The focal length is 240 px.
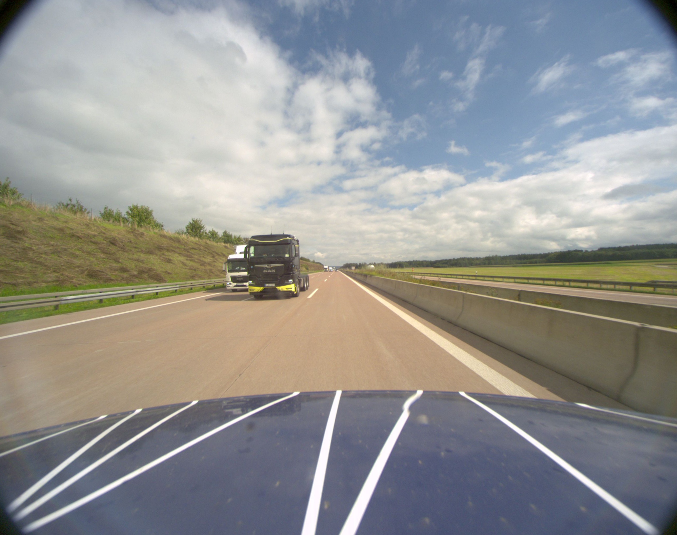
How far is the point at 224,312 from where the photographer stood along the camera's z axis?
9930 mm

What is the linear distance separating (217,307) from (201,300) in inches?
169

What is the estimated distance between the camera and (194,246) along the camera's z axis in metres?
41.0

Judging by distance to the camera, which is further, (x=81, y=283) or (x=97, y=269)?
(x=97, y=269)

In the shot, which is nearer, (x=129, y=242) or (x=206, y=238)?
(x=129, y=242)

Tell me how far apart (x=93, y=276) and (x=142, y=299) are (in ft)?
19.8

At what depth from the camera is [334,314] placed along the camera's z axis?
8.74 m

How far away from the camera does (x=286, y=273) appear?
12492 millimetres

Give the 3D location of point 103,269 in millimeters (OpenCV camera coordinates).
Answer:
(-18984, 170, 19375)

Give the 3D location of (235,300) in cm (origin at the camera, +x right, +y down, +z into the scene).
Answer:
(-597, 194, 1386)

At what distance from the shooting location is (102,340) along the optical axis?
631cm

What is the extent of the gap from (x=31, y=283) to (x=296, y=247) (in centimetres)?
1533

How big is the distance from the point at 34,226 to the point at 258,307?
886 inches

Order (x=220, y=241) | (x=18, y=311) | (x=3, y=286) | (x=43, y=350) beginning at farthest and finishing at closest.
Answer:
(x=220, y=241), (x=3, y=286), (x=18, y=311), (x=43, y=350)

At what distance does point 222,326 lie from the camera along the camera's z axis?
7.53m

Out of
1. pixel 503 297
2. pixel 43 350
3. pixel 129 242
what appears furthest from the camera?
pixel 129 242

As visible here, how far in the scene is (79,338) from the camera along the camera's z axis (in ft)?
21.7

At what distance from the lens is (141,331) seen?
7.20 meters

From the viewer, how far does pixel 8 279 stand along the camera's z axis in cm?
1317

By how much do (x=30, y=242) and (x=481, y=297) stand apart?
28.5m

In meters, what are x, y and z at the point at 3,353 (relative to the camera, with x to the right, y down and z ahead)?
(-7.71, 1.99, 5.51)

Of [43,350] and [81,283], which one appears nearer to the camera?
[43,350]

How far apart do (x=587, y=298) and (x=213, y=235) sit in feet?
222
